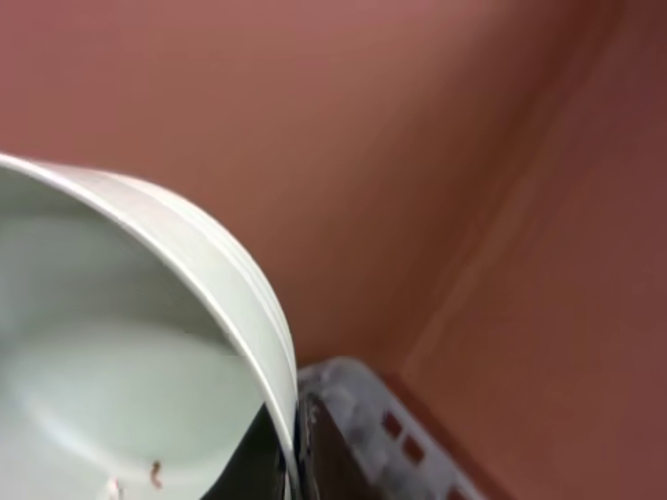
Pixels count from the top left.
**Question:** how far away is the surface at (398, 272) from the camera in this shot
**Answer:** roughly 20.8 inches

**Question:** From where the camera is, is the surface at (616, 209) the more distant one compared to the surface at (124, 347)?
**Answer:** yes

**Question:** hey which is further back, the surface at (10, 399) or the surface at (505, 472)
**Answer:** the surface at (505, 472)

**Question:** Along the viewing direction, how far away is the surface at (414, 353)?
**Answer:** roughly 25.2 inches

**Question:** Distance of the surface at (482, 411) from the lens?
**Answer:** roughly 22.9 inches

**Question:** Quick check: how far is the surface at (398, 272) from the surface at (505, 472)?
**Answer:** roughly 11.0 inches

